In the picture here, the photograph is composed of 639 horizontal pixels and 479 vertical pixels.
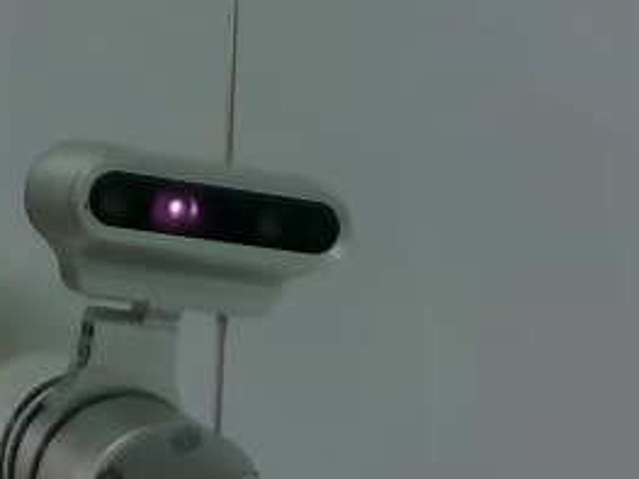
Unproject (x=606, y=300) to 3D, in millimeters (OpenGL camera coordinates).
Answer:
(159, -34, -840)

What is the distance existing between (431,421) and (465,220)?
116 millimetres

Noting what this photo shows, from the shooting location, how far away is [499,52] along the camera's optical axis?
810 millimetres

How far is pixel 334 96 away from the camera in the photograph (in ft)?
2.632

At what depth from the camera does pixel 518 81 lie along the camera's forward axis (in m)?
0.814

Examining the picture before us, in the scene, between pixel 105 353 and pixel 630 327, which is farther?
pixel 630 327

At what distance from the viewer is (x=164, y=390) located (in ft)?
1.600

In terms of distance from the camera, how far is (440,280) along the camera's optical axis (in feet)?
2.710

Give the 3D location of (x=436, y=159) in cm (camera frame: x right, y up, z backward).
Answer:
(6.3, 4.4, -81.5)

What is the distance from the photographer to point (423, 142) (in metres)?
0.813

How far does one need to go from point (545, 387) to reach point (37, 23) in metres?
0.347

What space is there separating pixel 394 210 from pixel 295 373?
0.349 feet

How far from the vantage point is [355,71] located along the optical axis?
0.802 meters

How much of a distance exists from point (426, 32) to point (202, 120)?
0.129 meters

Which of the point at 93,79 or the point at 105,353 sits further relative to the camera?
the point at 93,79

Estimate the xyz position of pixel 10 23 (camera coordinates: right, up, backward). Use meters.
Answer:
(-0.163, 0.115, -0.772)

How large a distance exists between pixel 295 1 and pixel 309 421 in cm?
23.3

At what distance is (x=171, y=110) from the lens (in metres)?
0.791

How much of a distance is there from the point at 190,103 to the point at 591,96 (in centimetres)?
21.8

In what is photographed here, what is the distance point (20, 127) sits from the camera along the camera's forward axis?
2.564ft
